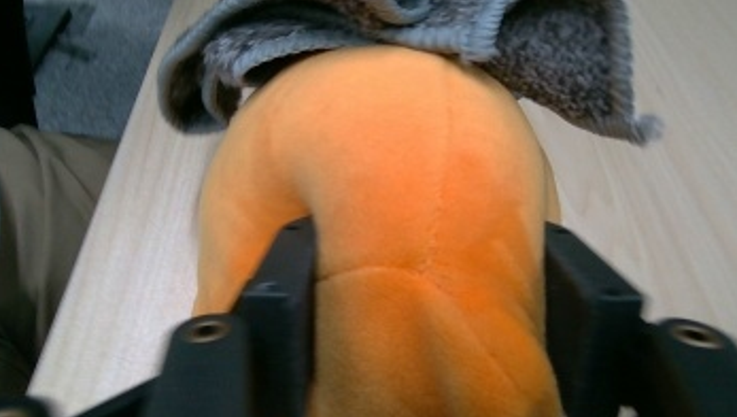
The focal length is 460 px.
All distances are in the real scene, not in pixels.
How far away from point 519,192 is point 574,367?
2.9cm

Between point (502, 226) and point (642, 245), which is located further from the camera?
point (642, 245)

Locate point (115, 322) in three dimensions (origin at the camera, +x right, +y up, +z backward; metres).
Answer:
(-0.093, -0.042, -0.170)

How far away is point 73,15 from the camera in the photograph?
4.137 ft

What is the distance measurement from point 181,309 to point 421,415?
0.136 m

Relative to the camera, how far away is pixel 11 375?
260 mm

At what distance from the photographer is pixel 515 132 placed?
87 mm

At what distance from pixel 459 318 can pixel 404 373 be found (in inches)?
0.45

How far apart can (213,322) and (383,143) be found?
0.129 feet

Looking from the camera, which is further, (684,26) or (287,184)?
(684,26)

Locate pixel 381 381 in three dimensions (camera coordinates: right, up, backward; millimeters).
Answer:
(2, -26, -68)

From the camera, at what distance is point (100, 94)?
111.7 cm

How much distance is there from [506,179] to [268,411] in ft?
0.176

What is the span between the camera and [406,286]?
0.070 metres

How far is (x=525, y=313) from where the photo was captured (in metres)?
0.074

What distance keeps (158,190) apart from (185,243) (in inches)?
1.24

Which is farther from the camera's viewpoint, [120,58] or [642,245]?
[120,58]

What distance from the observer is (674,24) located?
1.357ft

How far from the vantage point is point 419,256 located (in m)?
0.071

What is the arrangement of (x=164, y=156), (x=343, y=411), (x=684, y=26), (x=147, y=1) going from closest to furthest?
(x=343, y=411)
(x=164, y=156)
(x=684, y=26)
(x=147, y=1)

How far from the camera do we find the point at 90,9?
50.77 inches

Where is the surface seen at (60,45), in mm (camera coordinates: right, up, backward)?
(-782, 412, -1184)

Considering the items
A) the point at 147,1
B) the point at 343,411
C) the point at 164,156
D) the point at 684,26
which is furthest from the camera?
the point at 147,1
